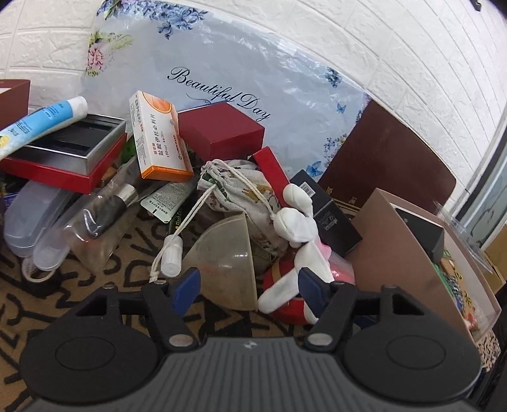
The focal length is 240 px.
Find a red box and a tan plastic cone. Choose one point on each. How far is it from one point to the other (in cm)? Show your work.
Red box: pixel (222, 132), depth: about 22.8 cm
Tan plastic cone: pixel (227, 263), depth: about 17.7 cm
Offset across the image: about 12.1 cm
Depth offset = 22.8 - 17.7 = 5.1 cm
Straight-line distance = sqrt(offset across the image^2 + depth offset^2) = sqrt(12.1^2 + 5.1^2) = 13.1 cm
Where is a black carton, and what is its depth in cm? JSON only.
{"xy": [329, 212], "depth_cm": 28.0}
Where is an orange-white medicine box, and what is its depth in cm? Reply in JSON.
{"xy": [157, 139], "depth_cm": 23.4}
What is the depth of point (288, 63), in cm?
30.5
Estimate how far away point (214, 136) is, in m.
0.223
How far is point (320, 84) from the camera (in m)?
0.331
